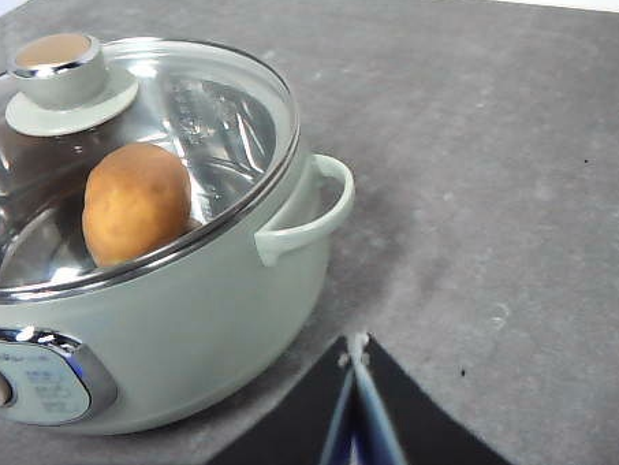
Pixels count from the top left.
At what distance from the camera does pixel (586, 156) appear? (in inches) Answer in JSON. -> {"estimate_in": 19.9}
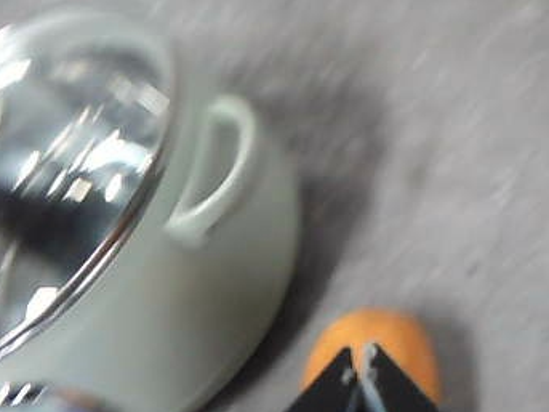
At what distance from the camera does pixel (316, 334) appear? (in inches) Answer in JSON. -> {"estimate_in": 16.2}
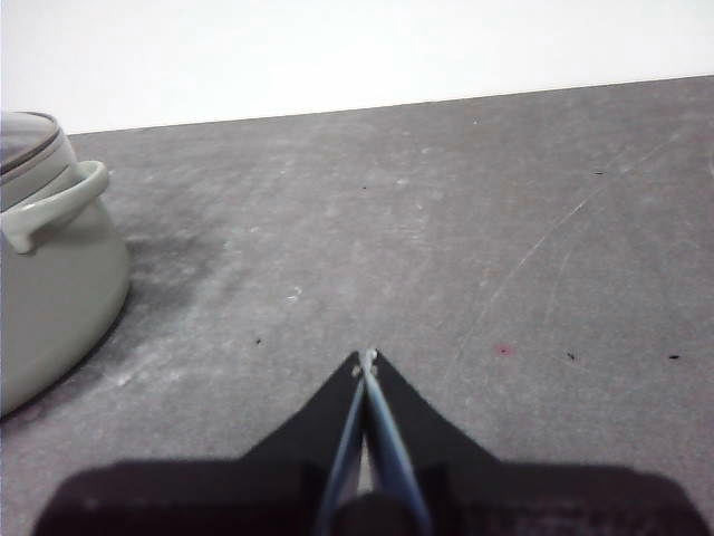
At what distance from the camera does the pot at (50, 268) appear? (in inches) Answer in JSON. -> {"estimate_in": 11.6}
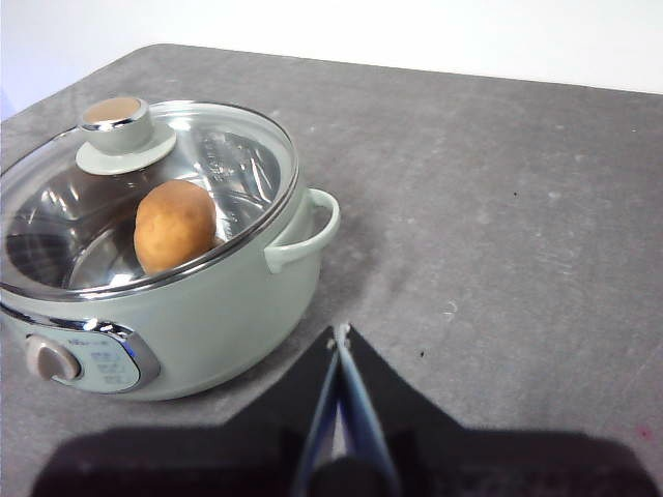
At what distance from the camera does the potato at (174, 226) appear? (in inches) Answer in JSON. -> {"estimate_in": 14.4}
